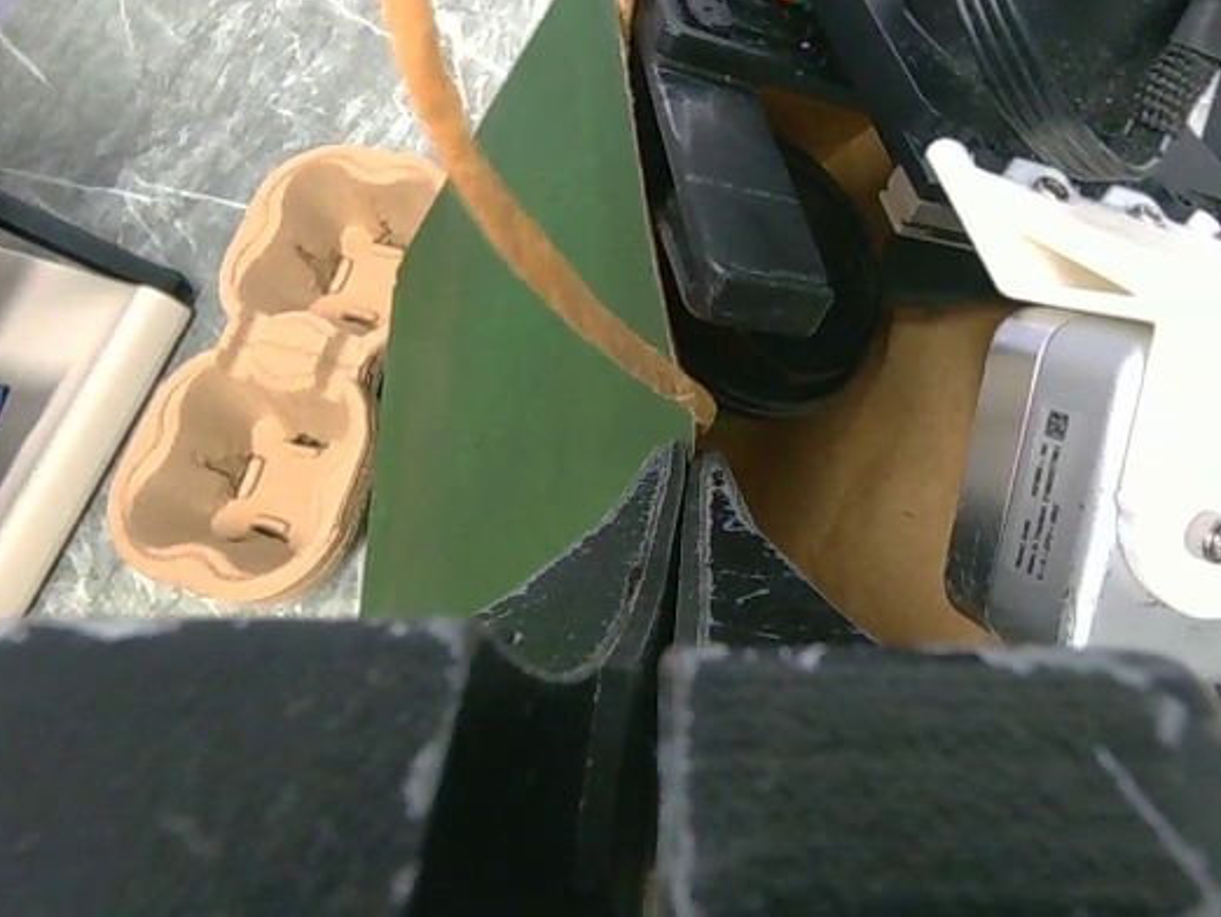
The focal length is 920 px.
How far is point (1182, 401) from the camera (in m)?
0.097
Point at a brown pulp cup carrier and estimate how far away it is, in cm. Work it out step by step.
Position in the image: (242, 483)
Endpoints: (205, 596), (354, 148)
Size in the image = √((354 - 205)² + (596 - 148)²) = 472 px
Actual size ≈ 21.5 cm
Distance from the camera = focal length · actual size / size in the image = 920 · 21.5 / 472 = 41.9 cm
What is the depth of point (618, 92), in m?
0.169
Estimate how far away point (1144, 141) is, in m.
0.139
